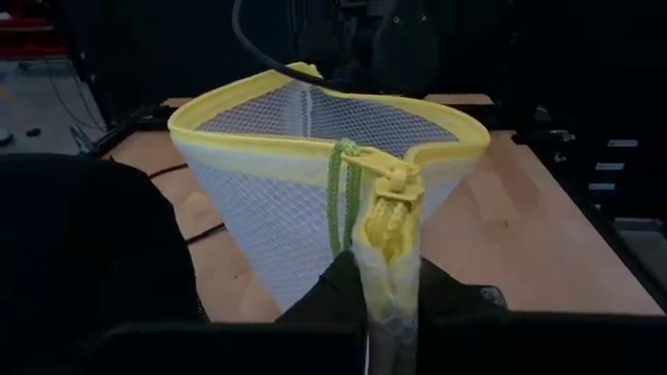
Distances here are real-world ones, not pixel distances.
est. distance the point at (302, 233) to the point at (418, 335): 8.2 cm
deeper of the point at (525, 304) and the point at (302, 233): the point at (525, 304)
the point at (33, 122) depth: 270.1 cm
